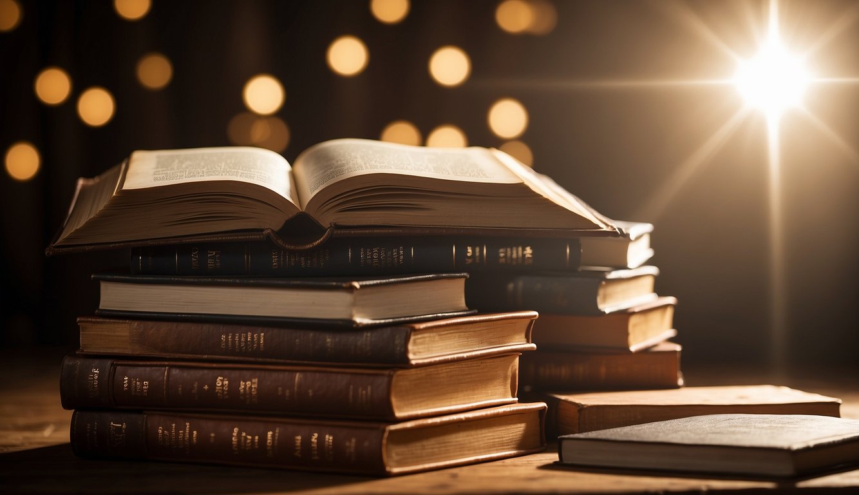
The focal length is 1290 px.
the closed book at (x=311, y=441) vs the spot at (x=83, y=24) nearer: The closed book at (x=311, y=441).
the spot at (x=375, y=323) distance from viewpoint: 28.6 inches.
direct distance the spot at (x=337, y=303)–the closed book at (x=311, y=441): 3.1 inches.
